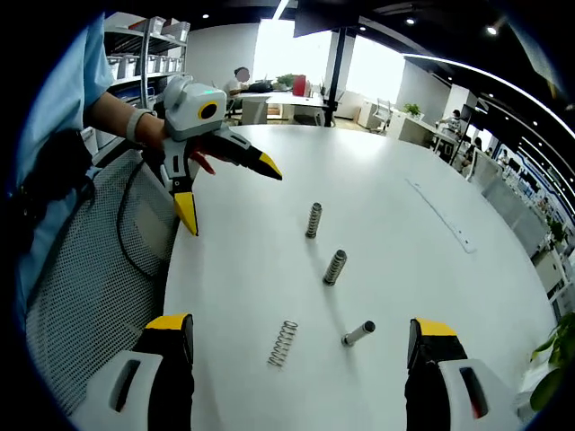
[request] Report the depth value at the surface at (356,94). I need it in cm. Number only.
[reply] 342.5
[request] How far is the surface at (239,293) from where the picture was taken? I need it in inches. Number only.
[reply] 8.5
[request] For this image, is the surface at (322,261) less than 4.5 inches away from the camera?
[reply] No
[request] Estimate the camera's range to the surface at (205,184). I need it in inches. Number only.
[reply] 14.5
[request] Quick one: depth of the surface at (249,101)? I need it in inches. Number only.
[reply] 90.8
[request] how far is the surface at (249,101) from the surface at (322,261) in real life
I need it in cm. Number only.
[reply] 289.0
